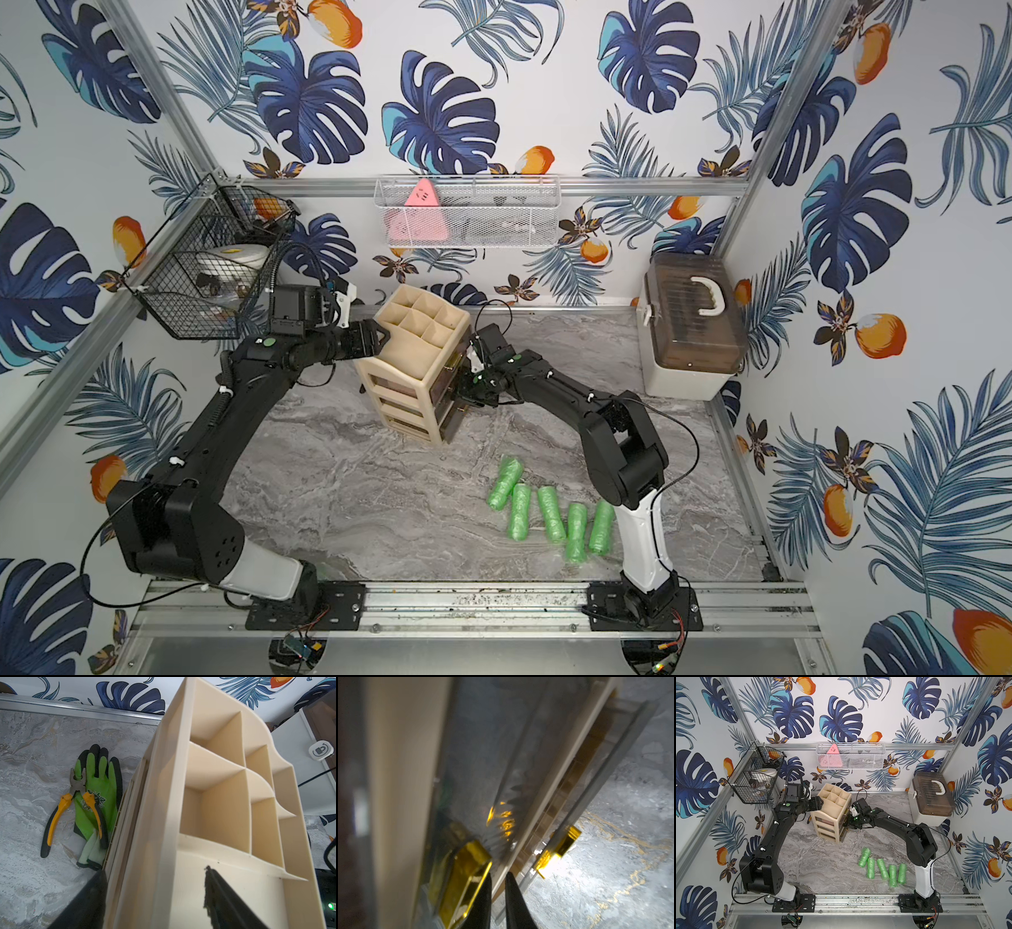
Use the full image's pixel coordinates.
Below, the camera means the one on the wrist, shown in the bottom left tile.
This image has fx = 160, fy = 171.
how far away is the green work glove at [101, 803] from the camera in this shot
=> about 33.4 cm
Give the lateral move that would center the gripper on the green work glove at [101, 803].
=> left 11.3 cm
